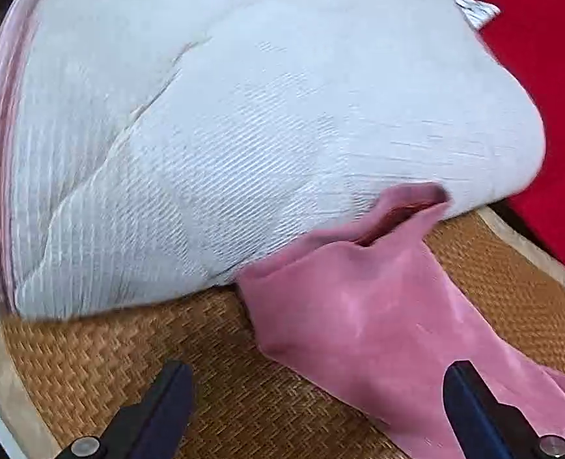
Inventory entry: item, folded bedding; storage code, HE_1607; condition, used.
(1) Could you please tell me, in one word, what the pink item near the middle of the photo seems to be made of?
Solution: Fabric
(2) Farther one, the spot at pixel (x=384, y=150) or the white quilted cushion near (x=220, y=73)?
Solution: the spot at pixel (x=384, y=150)
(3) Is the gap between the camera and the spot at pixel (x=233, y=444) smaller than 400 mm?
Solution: yes
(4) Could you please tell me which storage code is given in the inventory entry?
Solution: The storage code given is HE_1607.
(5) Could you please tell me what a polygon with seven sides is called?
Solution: A heptagon
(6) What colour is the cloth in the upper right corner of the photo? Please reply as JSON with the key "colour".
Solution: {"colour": "red"}
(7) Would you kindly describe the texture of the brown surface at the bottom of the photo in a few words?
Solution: A woven, basket-like texture
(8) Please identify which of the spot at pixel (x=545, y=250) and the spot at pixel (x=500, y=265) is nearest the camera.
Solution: the spot at pixel (x=500, y=265)
